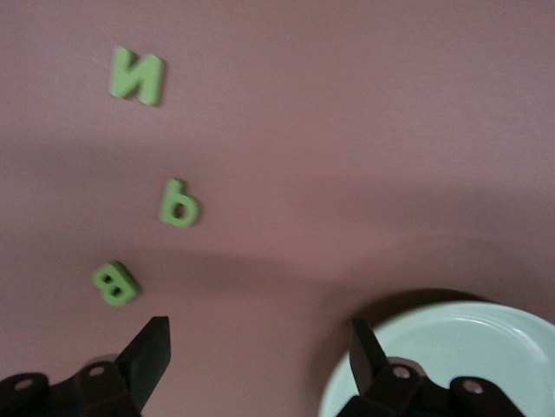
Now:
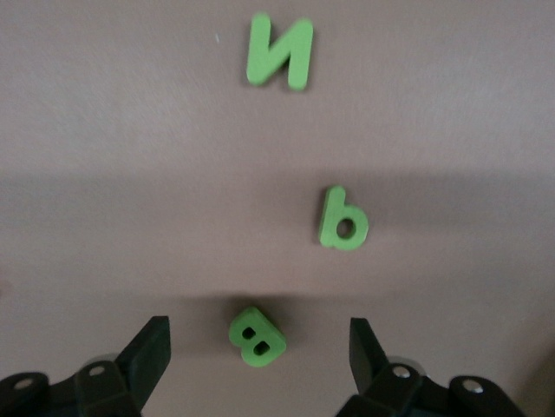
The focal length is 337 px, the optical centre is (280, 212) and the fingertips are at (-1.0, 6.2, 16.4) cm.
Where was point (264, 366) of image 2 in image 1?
[122, 306]
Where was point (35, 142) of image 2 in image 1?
out of view
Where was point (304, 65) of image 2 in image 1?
[154, 88]
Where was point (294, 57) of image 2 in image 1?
[145, 82]
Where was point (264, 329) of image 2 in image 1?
[120, 278]
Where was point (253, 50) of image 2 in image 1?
[115, 72]
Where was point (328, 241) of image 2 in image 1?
[166, 219]
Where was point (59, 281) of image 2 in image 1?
out of view
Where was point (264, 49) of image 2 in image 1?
[123, 73]
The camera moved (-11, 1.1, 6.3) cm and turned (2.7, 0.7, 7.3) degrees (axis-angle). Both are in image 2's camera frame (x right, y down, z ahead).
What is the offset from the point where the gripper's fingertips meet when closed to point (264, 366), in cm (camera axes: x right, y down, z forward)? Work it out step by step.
Same point in image 1: (122, 306)
Lens distortion: small
With the camera's turn undone = (122, 306) rotated by (-2.7, -0.7, -7.3) degrees = (129, 344)
Disparity in x = 129 − 264 = -135 px
Pixels from centre = 129 − 280 = -151 px
Depth = (focal length × move right − pixels from centre × move ahead) ÷ disparity = (337 × (-11) − (-151) × 6.3) ÷ (-135) = (-3707 − (-951.3)) ÷ (-135) = -2755.7 ÷ (-135) = 20.4 cm
Right of the camera = (x − centre x) × depth ÷ focal length = (264 − 280) × 20.4 ÷ 337 = -1.0 cm
Down from the camera = (y − centre y) × depth ÷ focal length = (366 − 212) × 20.4 ÷ 337 = 9.3 cm
From the fingertips = (right, down, depth) − fingertips = (-1.0, 9.3, 20.4) − (-1.0, 6.2, 16.4) = (0.0, 3.1, 4.0) cm
Between the fingers? no
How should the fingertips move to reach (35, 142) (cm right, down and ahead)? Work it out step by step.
Same point in image 1: out of view, so can't triangulate
Estimated depth ≈ 17.8 cm
Right of the camera ≈ -13.1 cm
Down from the camera ≈ -3.7 cm
From the fingertips = (right, down, depth) − fingertips = (-13.1, -3.7, 17.8) − (-1.0, 6.2, 16.4) = (-12.1, -9.9, 1.4) cm
Between the fingers? no
